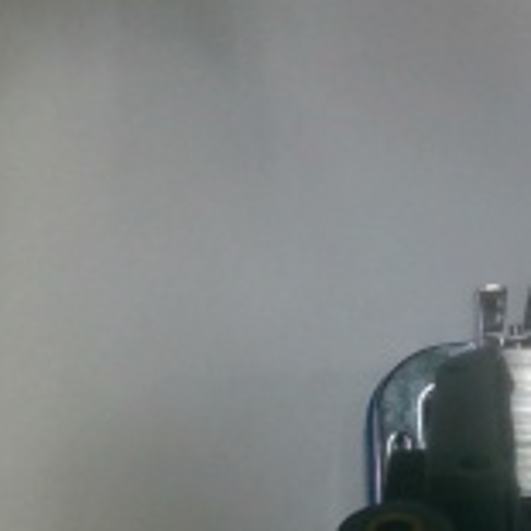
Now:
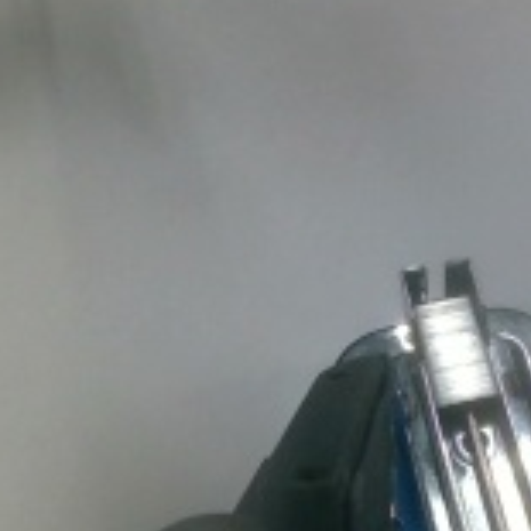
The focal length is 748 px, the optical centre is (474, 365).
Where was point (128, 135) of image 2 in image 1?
[198, 78]
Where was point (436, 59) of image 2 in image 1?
out of view
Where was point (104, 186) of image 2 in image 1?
[164, 133]
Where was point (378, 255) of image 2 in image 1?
[450, 250]
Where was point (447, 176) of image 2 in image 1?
out of view
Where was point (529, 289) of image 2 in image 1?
out of view
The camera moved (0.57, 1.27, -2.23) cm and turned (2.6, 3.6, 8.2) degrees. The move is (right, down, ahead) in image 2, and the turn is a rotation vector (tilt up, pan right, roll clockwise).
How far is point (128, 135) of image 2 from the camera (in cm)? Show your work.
Match in image 1: (198, 78)
Lens distortion: small
Corrected for the turn = (198, 78) rotated by (-2.6, -3.6, -8.2) degrees = (111, 155)
Disparity in y = 155 - 135 = 20 px
Pixels from centre = 155 - 365 = -210 px
Depth = (focal length · move down - pixels from centre · move ahead) / disparity = (748 · 1.27 - (-210) · (-2.23)) / 20 = (949.96 - 468.3) / 20 = 481.66 / 20 = 24.1 cm
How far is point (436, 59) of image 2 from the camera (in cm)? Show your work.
Match in image 1: out of view, so can't triangulate
Depth by eye ≈ 25.4 cm
